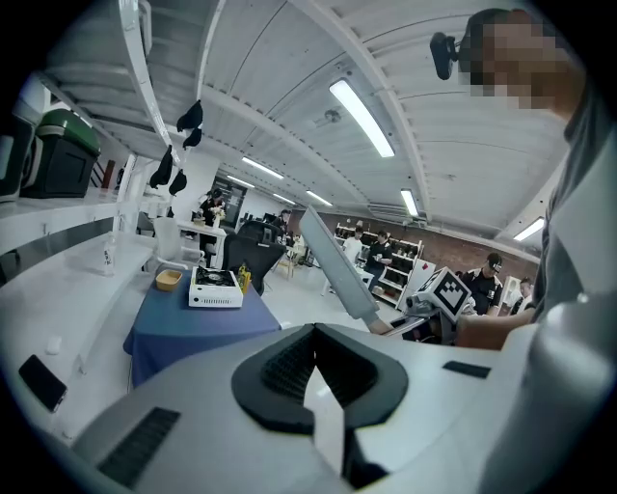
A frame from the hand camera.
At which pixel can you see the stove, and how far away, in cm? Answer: <215, 288>, 64 cm
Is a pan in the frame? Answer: yes
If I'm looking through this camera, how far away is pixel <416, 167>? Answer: 178 cm
